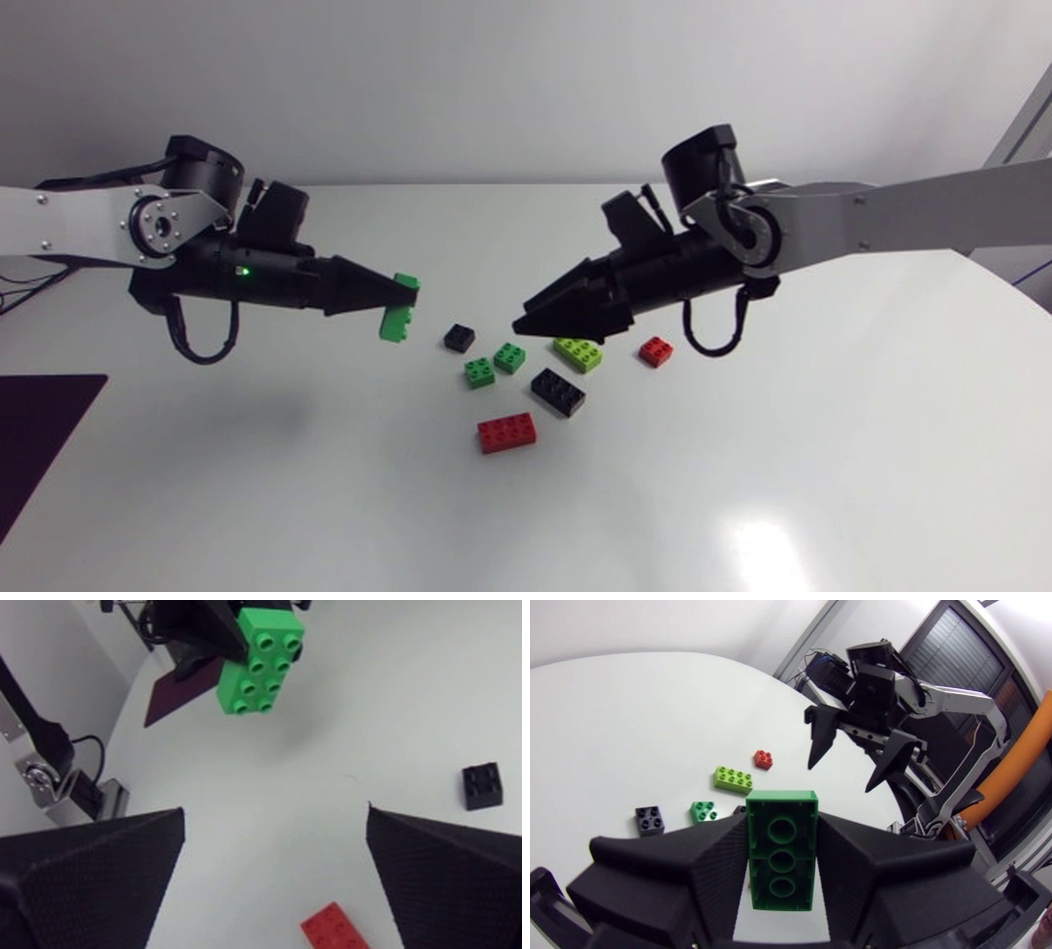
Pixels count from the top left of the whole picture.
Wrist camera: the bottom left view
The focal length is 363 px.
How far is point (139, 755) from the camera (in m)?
0.62
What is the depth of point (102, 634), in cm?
261.1
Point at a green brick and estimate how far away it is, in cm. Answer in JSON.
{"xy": [260, 662], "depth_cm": 19.0}
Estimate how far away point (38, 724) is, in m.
0.39
